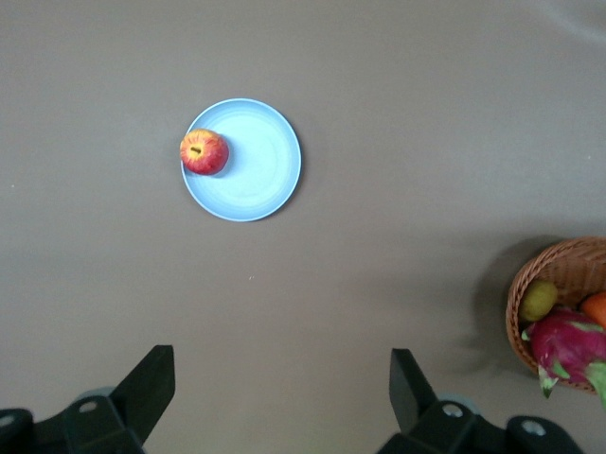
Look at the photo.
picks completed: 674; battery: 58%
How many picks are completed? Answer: 674 picks are completed.
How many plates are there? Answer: One plate.
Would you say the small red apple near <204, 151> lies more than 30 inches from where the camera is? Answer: No.
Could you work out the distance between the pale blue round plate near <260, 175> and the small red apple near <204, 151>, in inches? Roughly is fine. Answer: 4 inches.
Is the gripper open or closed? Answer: The gripper is open.
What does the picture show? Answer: A robot gripper is above a grey surface with a red-yellow apple on a light blue plate and a wicker basket of produce at the right edge.
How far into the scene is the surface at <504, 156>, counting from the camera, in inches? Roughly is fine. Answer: 24 inches.
